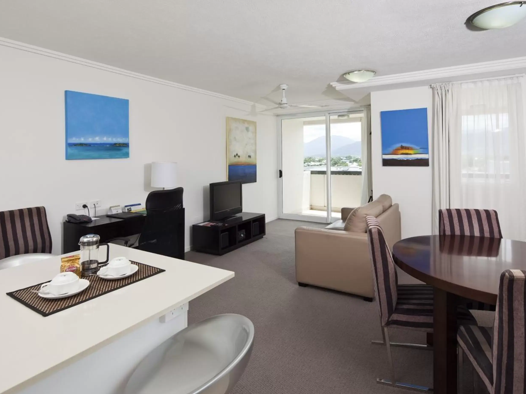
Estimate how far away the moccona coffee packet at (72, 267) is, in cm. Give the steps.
Edges: (78, 254), (78, 277)
Real size across the line of sight ≈ 10.1 cm
Size in pixels = 277 − 254 = 23 px
Focal length ≈ 330 px
Distance from the camera = focal length × real size / size in pixels = 330 × 10.1 / 23 = 144.9 cm
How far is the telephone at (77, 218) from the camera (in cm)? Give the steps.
Edges: (66, 217), (92, 220)
Real size across the line of sight ≈ 26.5 cm
Size in pixels = √((92 − 66)² + (220 − 217)²) = 26 px
Distance from the camera = focal length × real size / size in pixels = 330 × 26.5 / 26 = 336.3 cm
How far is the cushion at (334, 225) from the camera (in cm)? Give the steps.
Edges: (324, 227), (344, 228)
Real size across the line of sight ≈ 24.9 cm
Size in pixels = √((344 − 324)² + (228 − 227)²) = 20 px
Distance from the camera = focal length × real size / size in pixels = 330 × 24.9 / 20 = 410.9 cm
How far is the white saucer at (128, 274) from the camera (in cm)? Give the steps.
Edges: (97, 275), (138, 268)
Real size across the line of sight ≈ 18.2 cm
Size in pixels = √((138 − 97)² + (275 − 268)²) = 42 px
Distance from the camera = focal length × real size / size in pixels = 330 × 18.2 / 42 = 143.0 cm
